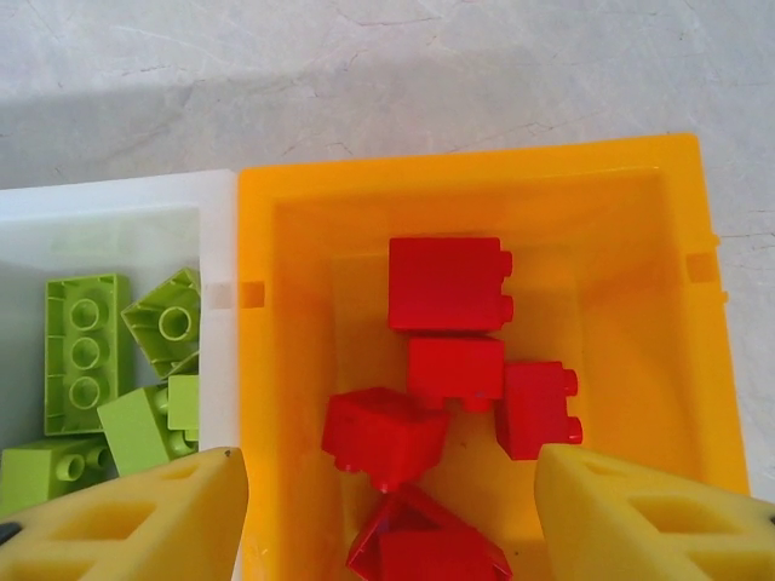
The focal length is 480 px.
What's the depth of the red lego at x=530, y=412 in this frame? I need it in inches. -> around 6.2 inches
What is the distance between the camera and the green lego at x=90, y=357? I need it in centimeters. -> around 19.5 centimeters
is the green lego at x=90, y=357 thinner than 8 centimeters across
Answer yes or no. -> yes
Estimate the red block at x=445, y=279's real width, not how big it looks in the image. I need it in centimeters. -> around 3.8 centimeters
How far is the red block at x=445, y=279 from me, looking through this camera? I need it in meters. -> around 0.163 meters
